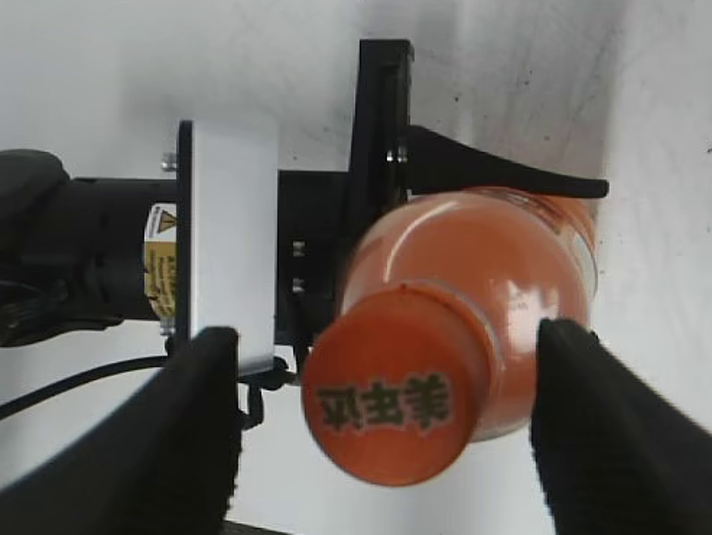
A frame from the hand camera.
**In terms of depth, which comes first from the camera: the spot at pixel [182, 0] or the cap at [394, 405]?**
That's the cap at [394, 405].

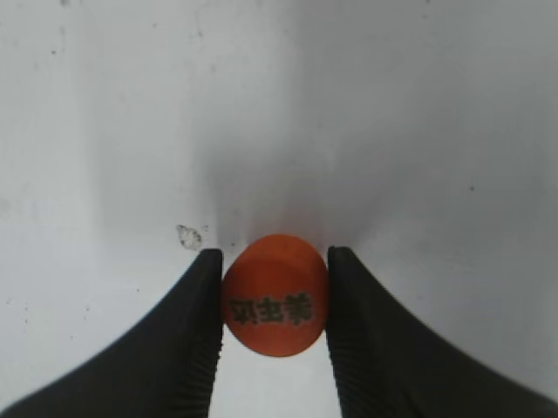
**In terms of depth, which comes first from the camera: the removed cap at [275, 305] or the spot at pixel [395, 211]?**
That's the removed cap at [275, 305].

